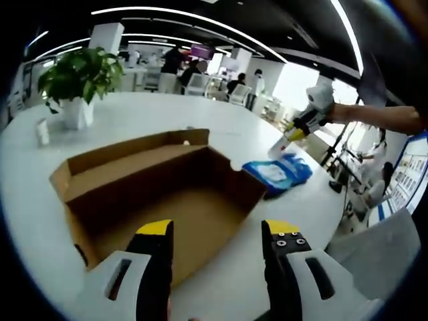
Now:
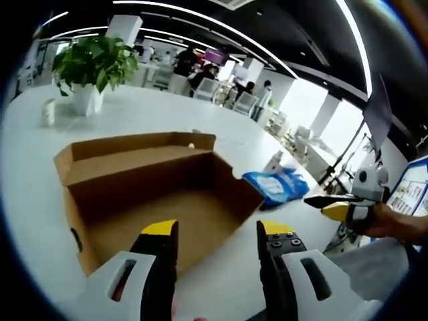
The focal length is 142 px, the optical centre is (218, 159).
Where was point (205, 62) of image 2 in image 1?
[192, 58]
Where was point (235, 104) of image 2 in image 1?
[230, 97]
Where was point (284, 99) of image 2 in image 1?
[276, 84]
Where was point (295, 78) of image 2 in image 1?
[284, 63]
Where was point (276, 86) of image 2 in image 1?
[267, 73]
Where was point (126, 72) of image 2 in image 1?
[112, 80]
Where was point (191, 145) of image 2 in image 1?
[186, 142]
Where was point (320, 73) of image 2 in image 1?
[309, 55]
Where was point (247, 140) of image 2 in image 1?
[243, 129]
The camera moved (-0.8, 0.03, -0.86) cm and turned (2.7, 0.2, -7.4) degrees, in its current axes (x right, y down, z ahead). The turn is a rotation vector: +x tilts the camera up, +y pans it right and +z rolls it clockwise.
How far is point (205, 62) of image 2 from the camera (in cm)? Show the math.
In image 1: (192, 58)
Lens distortion: too large to triangulate
Estimated depth ≈ 273.9 cm
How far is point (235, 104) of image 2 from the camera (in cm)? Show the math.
In image 1: (230, 97)
Lens distortion: too large to triangulate
Estimated depth ≈ 300.2 cm
